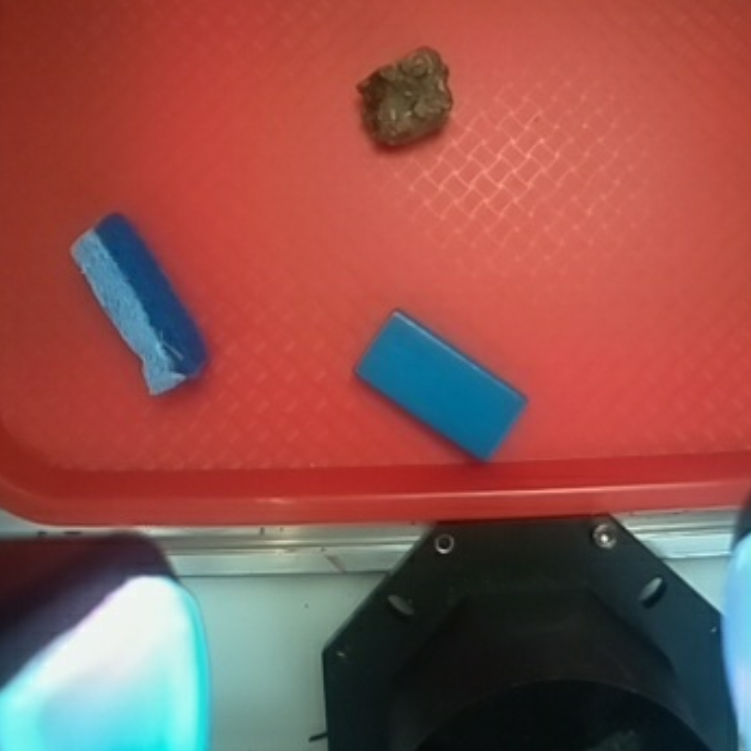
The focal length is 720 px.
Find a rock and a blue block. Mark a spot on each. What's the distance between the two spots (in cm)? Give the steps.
Rock: pixel (406, 96), depth ≈ 26.4 cm
Blue block: pixel (439, 387), depth ≈ 25.6 cm
Difference across the image ≈ 10.7 cm
Depth difference = 26.4 − 25.6 = 0.8 cm
Straight-line distance = √(difference across the image² + depth difference²) = √(10.7² + 0.8²) = 10.7 cm
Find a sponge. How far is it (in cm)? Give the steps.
Pixel: (139, 302)
Opposite edges: (96, 225), (186, 381)
Size in pixels = √((186 − 96)² + (381 − 225)²) = 180 px
Physical size ≈ 6.3 cm
Distance = focal length × physical size / size in pixels = 720 × 6.3 / 180 = 25.2 cm
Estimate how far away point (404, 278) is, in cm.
26.6
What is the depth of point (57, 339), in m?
0.26
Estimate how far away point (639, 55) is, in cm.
27.3
